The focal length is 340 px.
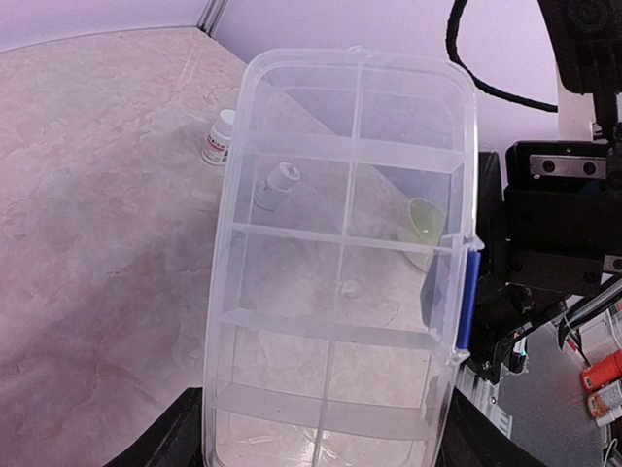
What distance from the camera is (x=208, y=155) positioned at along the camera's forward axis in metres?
0.360

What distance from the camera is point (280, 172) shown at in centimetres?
8.1

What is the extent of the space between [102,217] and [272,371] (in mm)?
250

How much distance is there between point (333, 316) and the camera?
0.254ft

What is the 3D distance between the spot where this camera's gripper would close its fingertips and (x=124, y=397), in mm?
164

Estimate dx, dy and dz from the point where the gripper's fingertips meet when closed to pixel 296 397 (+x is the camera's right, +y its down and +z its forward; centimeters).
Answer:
(-0.5, -1.1, -1.7)

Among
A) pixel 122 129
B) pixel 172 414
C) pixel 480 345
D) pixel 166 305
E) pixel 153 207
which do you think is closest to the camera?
pixel 172 414

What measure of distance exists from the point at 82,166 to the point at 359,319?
1.029 feet

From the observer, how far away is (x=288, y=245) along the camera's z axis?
78 millimetres

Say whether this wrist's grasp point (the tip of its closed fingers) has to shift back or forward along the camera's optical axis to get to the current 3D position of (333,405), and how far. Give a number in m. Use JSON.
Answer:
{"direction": "back", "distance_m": 0.018}

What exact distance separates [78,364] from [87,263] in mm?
81

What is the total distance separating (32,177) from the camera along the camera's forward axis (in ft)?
0.771

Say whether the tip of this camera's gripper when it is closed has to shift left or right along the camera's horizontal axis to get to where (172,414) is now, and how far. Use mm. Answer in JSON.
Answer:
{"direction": "left", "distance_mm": 35}

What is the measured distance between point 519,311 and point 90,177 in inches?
20.05

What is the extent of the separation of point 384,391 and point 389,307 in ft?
0.069

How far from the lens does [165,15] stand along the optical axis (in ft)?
1.782

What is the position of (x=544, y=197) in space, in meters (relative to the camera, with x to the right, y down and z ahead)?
(0.102, -0.016, 0.127)

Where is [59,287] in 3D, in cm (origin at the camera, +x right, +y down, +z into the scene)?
(-18.5, 3.9, 20.2)

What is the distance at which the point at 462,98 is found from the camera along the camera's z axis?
0.237 ft

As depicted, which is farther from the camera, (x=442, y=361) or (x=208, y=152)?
(x=208, y=152)

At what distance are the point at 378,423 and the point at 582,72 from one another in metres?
0.131

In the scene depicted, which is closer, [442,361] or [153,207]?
[442,361]

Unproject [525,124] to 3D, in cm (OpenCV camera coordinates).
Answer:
(36.4, -18.7, 48.8)

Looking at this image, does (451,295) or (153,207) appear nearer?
(451,295)

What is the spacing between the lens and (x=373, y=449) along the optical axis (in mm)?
76

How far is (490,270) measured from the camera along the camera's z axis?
0.132 m

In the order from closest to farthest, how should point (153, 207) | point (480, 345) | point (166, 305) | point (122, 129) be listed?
1. point (166, 305)
2. point (153, 207)
3. point (122, 129)
4. point (480, 345)
